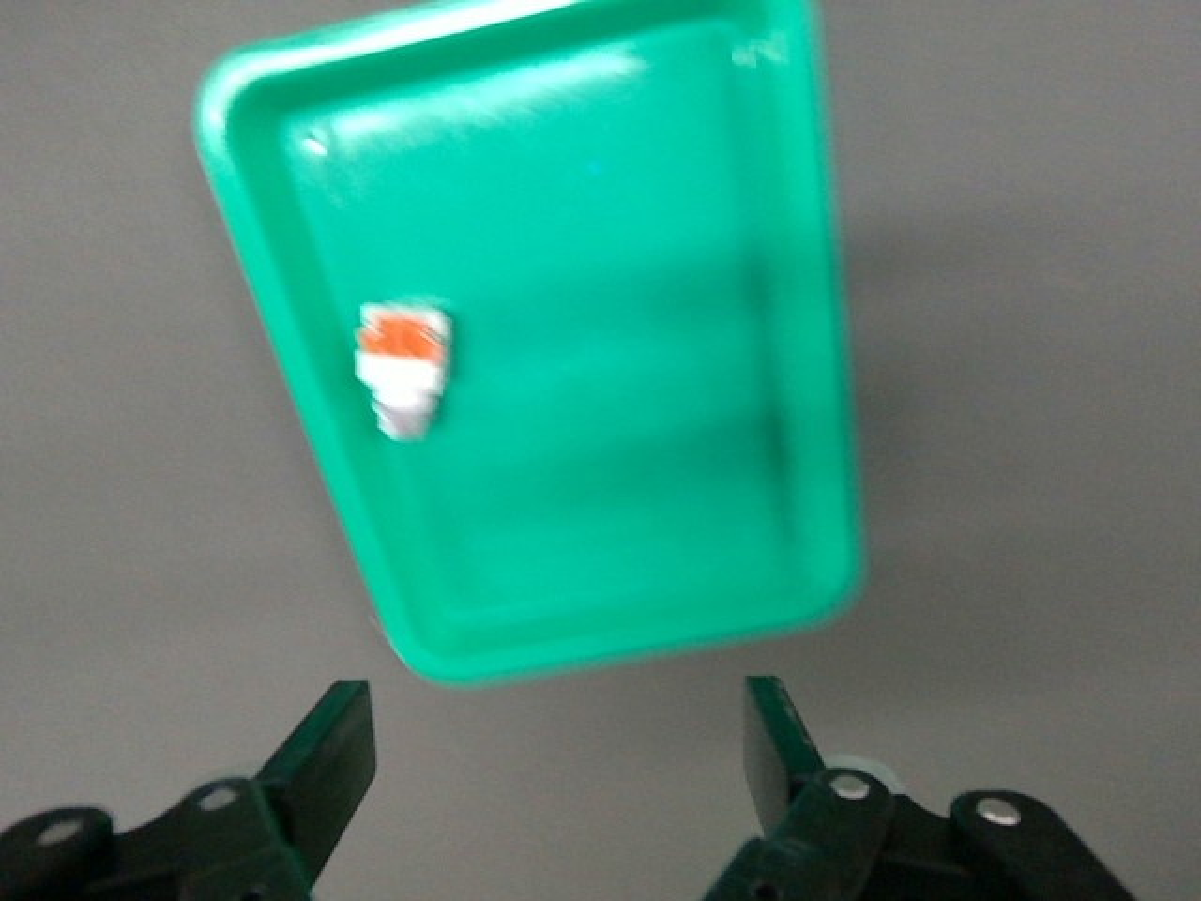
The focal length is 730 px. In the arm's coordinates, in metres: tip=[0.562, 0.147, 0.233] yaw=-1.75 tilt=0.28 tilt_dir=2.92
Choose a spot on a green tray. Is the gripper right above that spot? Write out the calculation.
Green tray: pixel (590, 173)
Spot straight below the gripper: (590, 416)
Offset right in the picture ≈ 0.003 m
Offset up in the picture ≈ 0.120 m
Picture right, in the arm's axes = (cos(yaw), sin(yaw)) = (cos(-1.75), sin(-1.75)) = (-0.178, -0.984)
Picture up, in the arm's axes = (-sin(yaw), cos(yaw)) = (0.984, -0.178)
Move = offset right × picture right + offset up × picture up = 0.003 × (-0.178, -0.984) + 0.120 × (0.984, -0.178) = (0.118, -0.024) m
Target = tip + move = (0.562, 0.147) + (0.118, -0.024) = (0.680, 0.123) m
Distance to move = √(0.118² + (-0.024)²) = 0.120 m
Lined up (within 0.02 m)? 0.120 ≥ 0.02, so no
